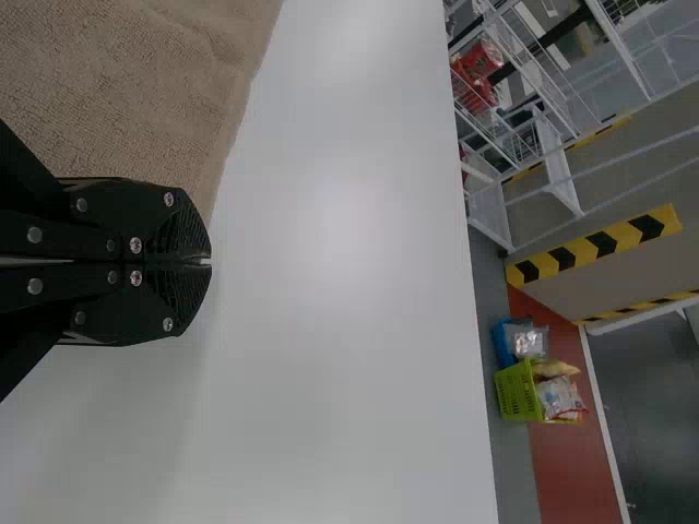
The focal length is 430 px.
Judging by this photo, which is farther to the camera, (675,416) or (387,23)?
(675,416)

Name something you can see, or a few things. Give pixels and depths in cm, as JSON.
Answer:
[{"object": "towel", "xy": [132, 88], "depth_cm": 25.0}]

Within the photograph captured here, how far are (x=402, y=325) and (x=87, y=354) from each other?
21.2 cm

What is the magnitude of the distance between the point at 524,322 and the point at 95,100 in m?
2.052

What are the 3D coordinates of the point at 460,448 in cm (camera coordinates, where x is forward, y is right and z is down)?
(32.4, 8.0, 14.3)

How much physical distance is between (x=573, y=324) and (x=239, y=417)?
9.553ft

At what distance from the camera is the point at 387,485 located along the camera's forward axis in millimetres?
267

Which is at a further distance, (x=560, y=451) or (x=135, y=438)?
(x=560, y=451)

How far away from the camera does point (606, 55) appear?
2254 millimetres

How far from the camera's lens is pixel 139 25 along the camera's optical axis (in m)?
0.268

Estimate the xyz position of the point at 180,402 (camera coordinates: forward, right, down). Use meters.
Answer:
(0.205, -0.083, 0.069)

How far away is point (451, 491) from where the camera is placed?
0.301 m

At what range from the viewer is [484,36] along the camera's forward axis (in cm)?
157.9

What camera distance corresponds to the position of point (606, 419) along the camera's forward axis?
2.539 metres

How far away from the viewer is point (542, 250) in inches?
86.21

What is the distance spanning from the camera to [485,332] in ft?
6.461

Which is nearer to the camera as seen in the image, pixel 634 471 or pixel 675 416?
pixel 634 471

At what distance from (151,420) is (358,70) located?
0.370 meters
